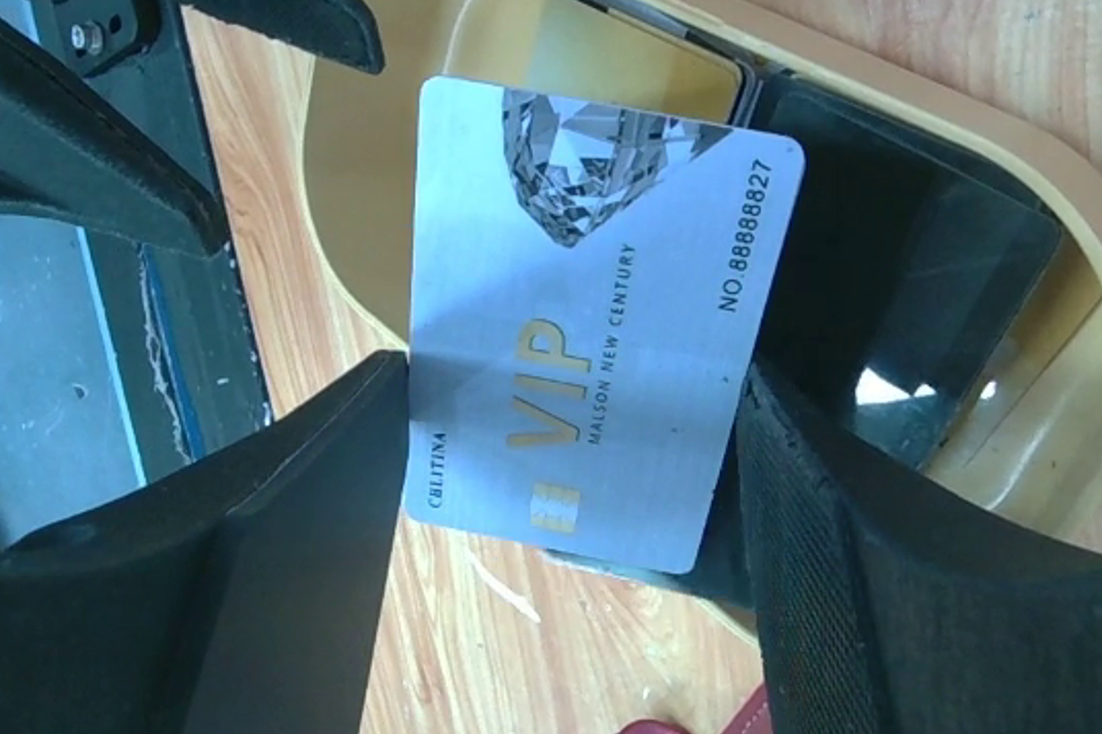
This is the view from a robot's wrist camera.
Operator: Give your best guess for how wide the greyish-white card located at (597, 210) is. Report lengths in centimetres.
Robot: 5.3 cm
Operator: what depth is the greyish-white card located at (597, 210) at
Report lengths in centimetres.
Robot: 12.8 cm
